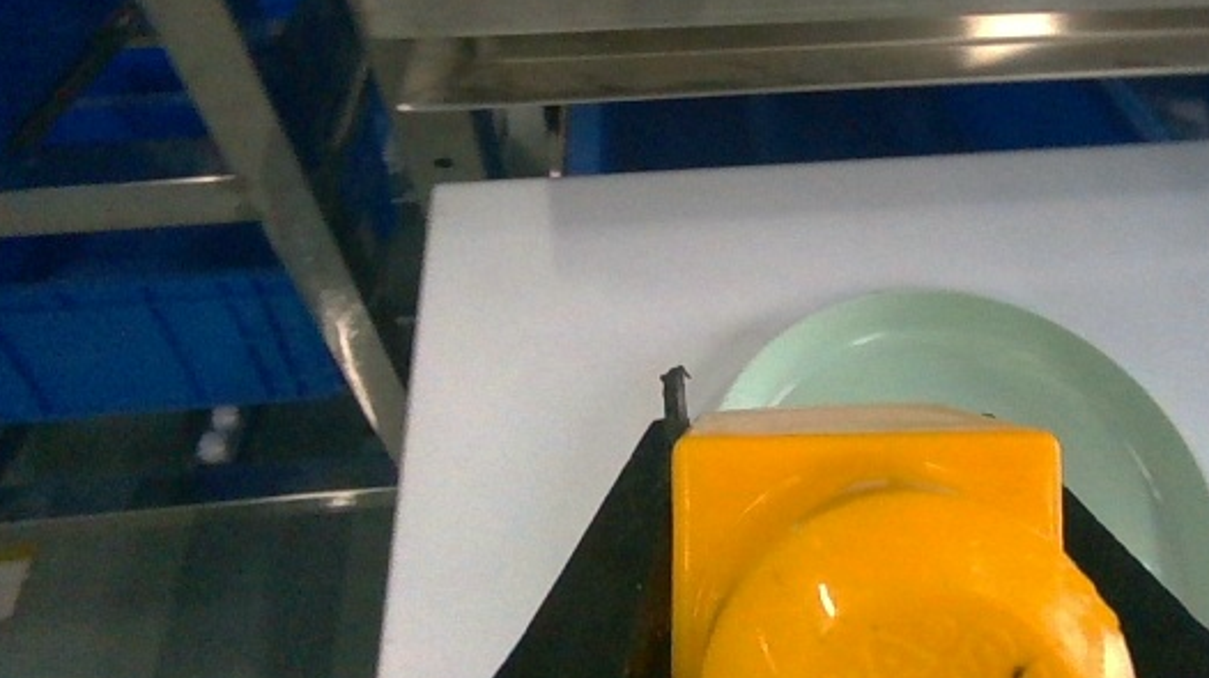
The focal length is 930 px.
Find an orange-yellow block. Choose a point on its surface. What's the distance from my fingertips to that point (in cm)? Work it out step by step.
Where the fingertips would meet: at (819, 458), depth ≈ 10.0 cm
Orange-yellow block: at (886, 614), depth ≈ 6.0 cm
Forward = object depth - fingertip depth = 6.0 - 10.0 = -4.0 cm
Right of the fingertips ≈ 0.1 cm
Down from the fingertips ≈ 0.1 cm
Distance = √(forward² + right² + down²) = √((-4.0)² + 0.1² + 0.1²) = 4.0 cm
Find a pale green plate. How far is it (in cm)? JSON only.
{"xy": [890, 345], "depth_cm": 37.3}
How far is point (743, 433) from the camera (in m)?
0.076
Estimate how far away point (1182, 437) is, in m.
0.339
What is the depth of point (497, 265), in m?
0.402
